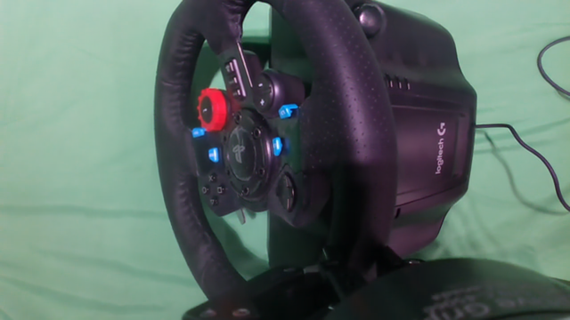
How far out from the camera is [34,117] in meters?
0.440

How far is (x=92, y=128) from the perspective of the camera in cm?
44.5

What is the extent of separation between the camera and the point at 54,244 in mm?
465

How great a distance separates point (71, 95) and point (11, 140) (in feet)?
0.278

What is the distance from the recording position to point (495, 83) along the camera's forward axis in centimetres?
45.6

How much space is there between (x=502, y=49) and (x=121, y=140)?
1.428 ft

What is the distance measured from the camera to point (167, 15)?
429mm

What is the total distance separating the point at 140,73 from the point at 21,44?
0.412ft

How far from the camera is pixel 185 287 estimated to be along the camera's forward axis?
0.481m

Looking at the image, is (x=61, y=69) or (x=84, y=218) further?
(x=84, y=218)

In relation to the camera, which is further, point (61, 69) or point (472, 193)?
point (472, 193)

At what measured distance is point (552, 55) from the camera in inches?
17.85

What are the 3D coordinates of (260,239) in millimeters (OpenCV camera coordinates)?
(-36, 92, 476)

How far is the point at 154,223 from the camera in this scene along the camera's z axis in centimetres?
46.7

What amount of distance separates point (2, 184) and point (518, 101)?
589 millimetres

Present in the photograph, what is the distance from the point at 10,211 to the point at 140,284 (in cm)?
16.6

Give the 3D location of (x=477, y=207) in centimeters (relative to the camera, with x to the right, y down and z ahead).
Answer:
(22.2, 5.5, 48.0)

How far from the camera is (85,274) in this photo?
1.549ft

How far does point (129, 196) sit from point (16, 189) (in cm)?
12.4

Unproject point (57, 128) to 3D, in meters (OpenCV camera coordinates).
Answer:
(-0.256, -0.036, 0.443)

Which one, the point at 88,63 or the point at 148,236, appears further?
the point at 148,236
